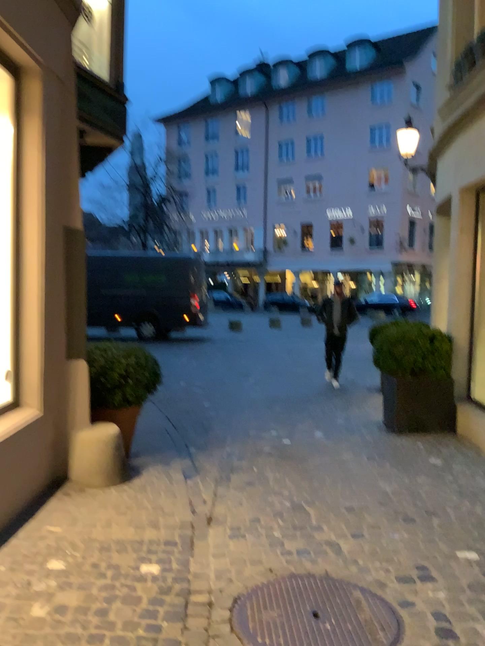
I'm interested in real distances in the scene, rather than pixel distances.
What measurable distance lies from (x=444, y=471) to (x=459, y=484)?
29 centimetres

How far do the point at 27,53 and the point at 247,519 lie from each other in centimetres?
316

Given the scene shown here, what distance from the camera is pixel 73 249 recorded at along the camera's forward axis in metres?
3.97

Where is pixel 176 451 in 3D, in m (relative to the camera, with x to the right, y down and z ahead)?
(-0.57, 1.20, 4.73)

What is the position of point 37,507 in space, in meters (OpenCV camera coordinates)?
(-1.33, 1.25, 3.48)

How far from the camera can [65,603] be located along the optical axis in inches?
92.6

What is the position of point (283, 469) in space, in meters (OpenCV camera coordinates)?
(0.34, 1.25, 4.34)

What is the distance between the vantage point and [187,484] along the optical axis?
3.98 m

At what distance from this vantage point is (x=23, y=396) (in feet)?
12.0

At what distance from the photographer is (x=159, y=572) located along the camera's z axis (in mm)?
2648

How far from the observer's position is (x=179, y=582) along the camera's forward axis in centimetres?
256

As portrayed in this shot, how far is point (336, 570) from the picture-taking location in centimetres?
270

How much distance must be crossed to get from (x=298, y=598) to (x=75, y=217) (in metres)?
2.97

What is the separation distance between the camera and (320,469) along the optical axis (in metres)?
4.31

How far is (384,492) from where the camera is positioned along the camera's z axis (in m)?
3.80

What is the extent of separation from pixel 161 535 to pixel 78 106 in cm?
331

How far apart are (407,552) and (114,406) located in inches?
99.7

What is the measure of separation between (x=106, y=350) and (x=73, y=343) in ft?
2.15
